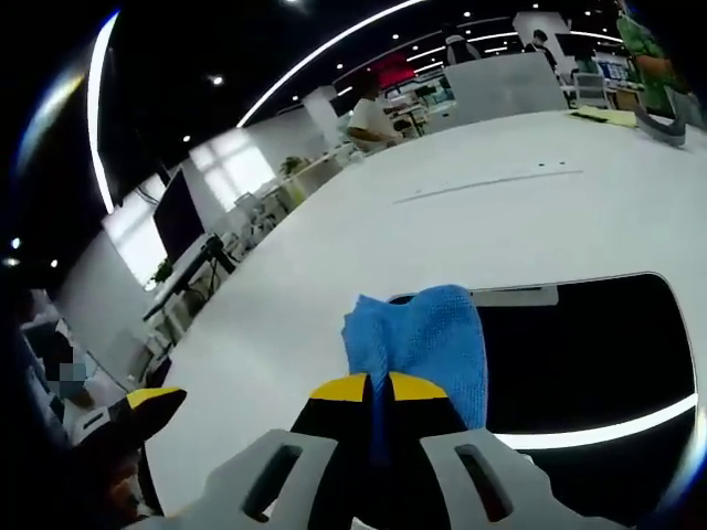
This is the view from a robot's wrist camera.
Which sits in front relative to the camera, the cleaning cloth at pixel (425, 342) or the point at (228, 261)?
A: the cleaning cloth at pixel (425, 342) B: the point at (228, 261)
A
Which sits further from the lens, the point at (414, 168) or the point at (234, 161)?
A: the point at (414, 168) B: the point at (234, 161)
B
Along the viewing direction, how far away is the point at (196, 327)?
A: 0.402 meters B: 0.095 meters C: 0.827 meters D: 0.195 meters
A
